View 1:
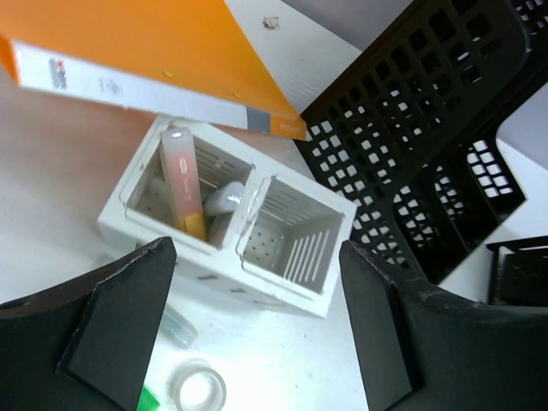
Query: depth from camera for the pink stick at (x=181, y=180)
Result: About 26.8 centimeters from the camera.
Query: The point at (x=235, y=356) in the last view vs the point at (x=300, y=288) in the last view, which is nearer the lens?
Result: The point at (x=300, y=288) in the last view, it seems.
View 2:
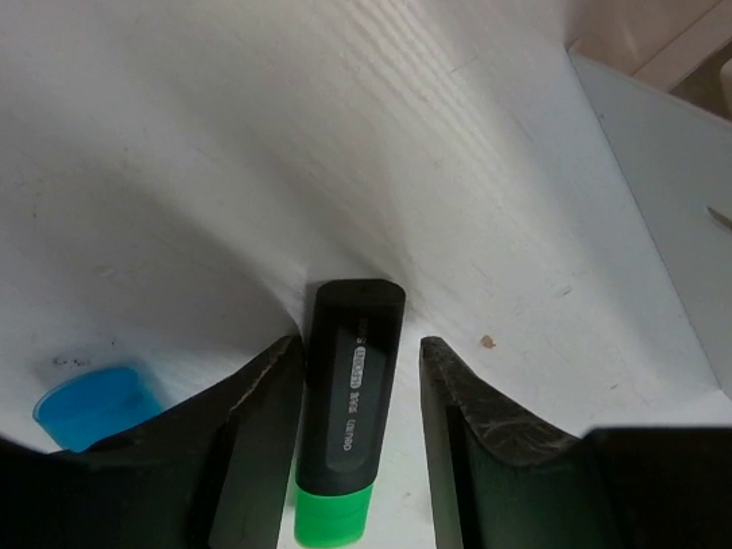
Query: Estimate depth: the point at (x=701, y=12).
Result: It's roughly 12.5 centimeters from the lens.
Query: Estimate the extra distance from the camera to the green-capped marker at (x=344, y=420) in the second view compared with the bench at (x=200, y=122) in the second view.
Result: Roughly 4.1 centimeters.
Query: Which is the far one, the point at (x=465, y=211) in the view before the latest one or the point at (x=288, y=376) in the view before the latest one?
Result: The point at (x=465, y=211) in the view before the latest one is the farther one.
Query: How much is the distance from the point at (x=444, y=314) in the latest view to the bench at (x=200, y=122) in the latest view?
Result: My estimate is 8.7 centimeters.
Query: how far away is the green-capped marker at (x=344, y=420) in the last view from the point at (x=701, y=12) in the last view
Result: 13.9 centimeters
